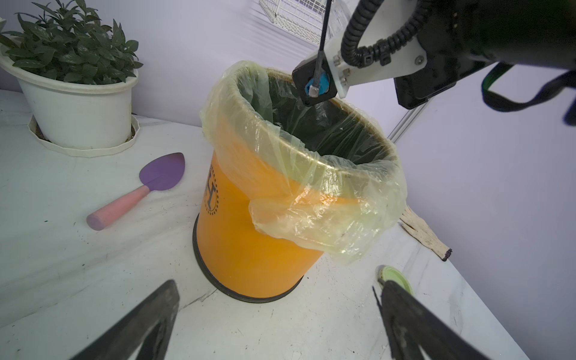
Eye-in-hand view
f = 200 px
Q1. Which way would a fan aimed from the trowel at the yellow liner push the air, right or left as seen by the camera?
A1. Right.

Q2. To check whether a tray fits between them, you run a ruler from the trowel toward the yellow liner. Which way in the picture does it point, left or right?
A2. Right.

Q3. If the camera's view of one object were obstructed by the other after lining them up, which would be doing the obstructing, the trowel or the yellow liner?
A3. The yellow liner.

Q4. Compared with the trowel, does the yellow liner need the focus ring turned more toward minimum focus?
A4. Yes.

